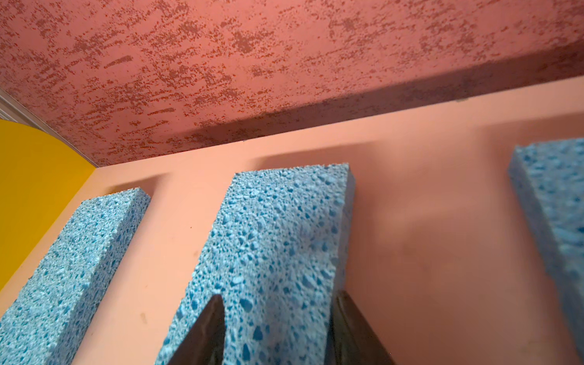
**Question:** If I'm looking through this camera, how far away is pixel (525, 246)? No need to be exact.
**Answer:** From the lens, pixel (525, 246) is about 10 cm away.

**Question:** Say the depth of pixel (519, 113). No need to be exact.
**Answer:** The camera is separated from pixel (519, 113) by 13 cm.

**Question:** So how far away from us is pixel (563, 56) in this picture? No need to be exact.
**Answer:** The distance between the lens and pixel (563, 56) is 24 cm.

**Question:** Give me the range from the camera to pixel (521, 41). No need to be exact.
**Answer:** The z-distance from the camera to pixel (521, 41) is 23 cm.

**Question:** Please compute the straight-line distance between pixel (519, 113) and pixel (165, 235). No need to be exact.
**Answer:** As the crow flies, pixel (519, 113) to pixel (165, 235) is 21 cm.

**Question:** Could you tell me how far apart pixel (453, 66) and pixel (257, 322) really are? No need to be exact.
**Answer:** Pixel (257, 322) lies at a distance from pixel (453, 66) of about 28 cm.

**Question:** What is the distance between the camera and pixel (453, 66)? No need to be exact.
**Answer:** The range from the camera to pixel (453, 66) is 26 cm.

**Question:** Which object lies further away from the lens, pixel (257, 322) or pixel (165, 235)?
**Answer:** Of pixel (257, 322) and pixel (165, 235), the one with the larger depth is pixel (165, 235).

